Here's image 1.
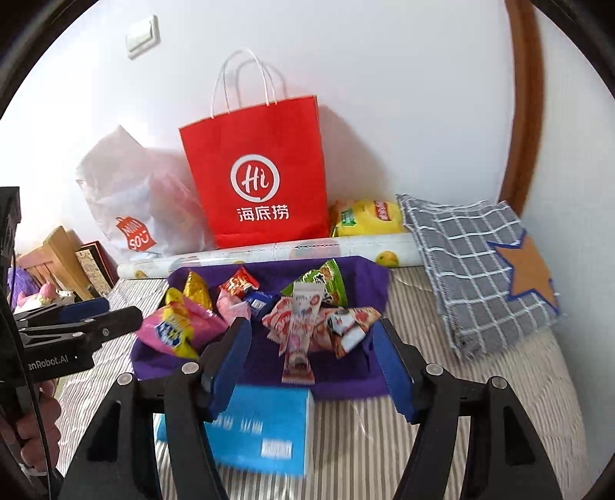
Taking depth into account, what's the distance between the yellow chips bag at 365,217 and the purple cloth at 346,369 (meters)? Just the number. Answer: 0.284
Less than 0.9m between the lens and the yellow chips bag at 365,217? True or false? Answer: true
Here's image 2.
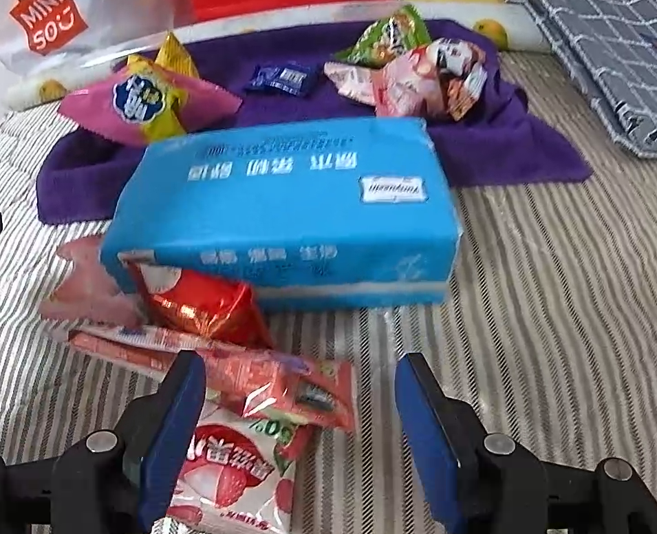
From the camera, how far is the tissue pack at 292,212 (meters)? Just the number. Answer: 0.169
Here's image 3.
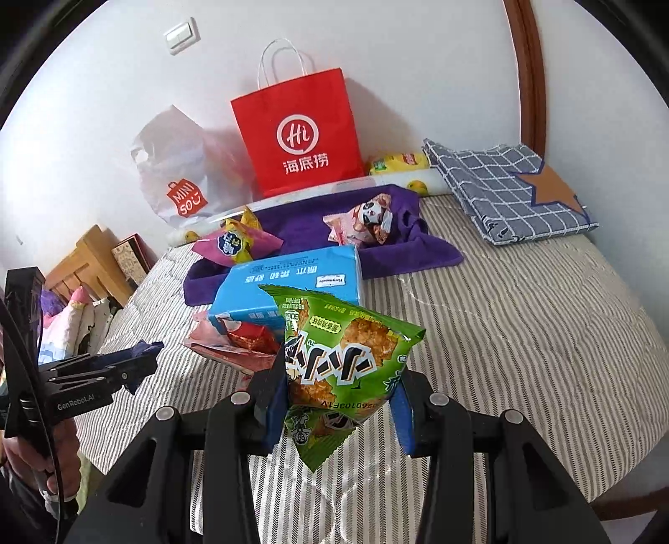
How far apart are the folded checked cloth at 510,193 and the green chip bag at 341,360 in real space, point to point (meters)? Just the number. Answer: 0.445
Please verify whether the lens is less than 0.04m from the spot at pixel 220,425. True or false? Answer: false
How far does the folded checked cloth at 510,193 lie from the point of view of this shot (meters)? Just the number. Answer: 0.358
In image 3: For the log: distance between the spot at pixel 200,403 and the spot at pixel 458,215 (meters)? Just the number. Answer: 0.454
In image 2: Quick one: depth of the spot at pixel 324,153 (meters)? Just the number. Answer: 0.188
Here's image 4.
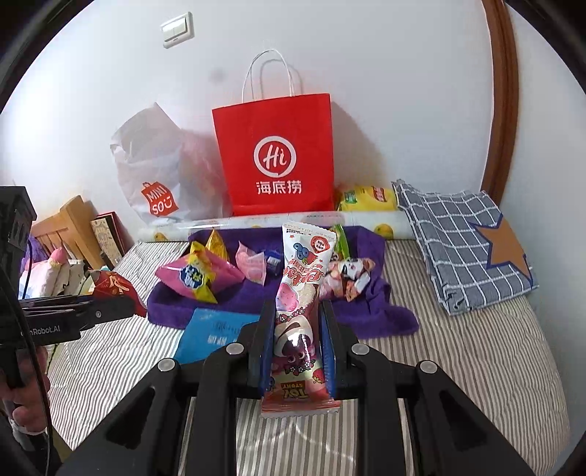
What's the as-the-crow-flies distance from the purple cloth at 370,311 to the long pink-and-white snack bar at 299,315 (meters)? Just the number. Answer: 0.186
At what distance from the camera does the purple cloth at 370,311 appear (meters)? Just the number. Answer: 0.262
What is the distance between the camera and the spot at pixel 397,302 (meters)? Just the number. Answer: 0.305
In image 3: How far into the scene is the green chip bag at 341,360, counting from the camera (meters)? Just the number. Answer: 0.085
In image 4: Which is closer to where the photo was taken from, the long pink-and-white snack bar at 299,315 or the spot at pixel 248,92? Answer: long pink-and-white snack bar at 299,315
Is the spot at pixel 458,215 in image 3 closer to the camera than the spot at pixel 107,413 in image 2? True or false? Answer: false
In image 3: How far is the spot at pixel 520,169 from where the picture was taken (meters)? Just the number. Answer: 0.395
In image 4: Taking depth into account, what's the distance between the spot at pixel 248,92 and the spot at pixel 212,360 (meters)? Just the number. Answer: 0.522
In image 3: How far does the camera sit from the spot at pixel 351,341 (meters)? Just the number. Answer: 0.085
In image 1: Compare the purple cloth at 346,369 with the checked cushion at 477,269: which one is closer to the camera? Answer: purple cloth
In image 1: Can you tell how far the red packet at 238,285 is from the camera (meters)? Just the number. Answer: 0.351
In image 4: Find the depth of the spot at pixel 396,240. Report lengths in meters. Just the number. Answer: 0.423
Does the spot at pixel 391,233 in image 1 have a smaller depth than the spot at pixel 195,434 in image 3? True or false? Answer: false
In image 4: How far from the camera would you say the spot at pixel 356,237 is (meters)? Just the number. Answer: 0.397
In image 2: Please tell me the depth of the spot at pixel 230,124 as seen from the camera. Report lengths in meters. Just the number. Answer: 0.308
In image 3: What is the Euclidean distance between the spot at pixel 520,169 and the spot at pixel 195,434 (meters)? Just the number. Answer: 0.605
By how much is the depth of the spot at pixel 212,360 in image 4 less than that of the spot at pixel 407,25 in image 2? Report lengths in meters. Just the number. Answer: 0.240
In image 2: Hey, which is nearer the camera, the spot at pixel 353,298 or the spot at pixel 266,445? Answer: spot at pixel 266,445
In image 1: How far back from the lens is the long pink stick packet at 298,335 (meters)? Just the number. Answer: 0.240
